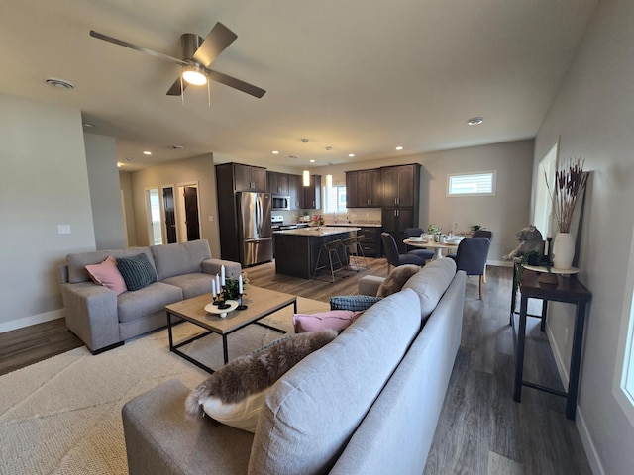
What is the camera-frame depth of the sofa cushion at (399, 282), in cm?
199.7
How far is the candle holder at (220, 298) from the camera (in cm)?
232.6
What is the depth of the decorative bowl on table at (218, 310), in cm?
223.9
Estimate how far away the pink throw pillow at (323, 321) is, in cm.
137.5
